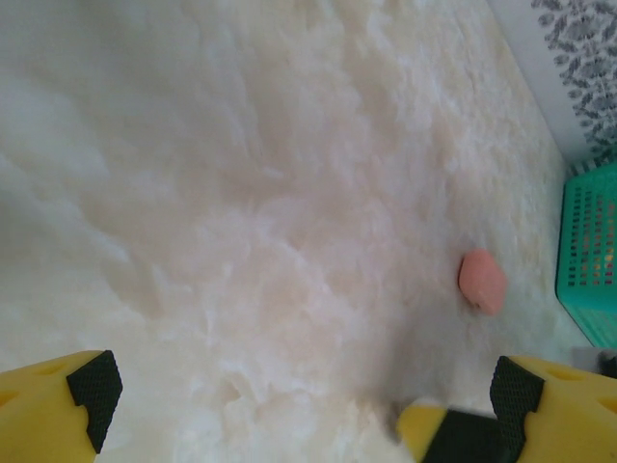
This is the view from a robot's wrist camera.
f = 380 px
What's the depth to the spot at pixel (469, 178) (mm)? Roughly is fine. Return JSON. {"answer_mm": 353}
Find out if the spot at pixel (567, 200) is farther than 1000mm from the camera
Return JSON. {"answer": false}
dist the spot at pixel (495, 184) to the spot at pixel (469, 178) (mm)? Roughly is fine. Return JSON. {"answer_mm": 57}
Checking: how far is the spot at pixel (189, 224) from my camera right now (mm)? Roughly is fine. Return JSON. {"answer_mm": 165}
